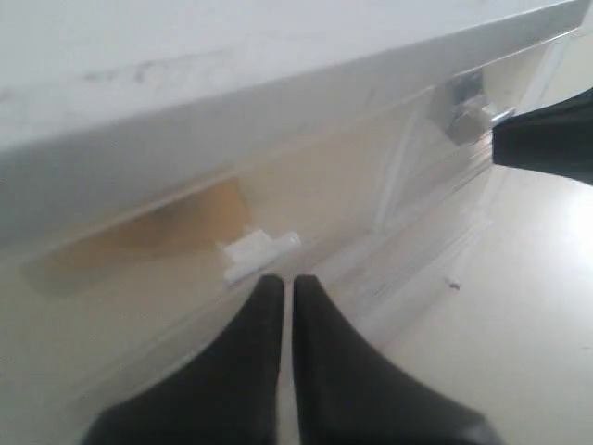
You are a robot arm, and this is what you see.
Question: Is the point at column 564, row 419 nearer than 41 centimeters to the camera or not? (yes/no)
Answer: Yes.

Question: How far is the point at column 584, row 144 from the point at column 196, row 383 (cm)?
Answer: Roughly 25.1 centimeters.

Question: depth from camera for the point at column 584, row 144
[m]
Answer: Roughly 0.244 meters.

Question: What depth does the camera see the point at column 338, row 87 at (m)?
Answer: Roughly 0.124 meters.

